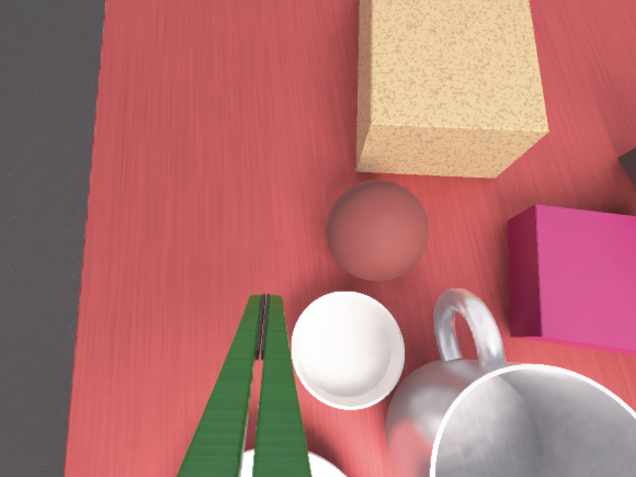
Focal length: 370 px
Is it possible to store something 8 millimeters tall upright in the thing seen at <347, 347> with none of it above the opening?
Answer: yes
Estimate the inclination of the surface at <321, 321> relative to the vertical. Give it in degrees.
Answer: approx. 90°
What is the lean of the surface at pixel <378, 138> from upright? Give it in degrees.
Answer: approx. 0°
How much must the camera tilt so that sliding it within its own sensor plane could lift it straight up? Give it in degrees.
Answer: approx. 74°
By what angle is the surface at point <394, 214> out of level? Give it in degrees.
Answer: approx. 8°
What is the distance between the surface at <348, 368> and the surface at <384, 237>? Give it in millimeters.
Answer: approx. 78 millimeters
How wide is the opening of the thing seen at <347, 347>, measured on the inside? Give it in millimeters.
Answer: approx. 55 millimeters
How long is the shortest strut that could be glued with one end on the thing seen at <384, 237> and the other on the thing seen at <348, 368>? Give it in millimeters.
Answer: approx. 8 millimeters
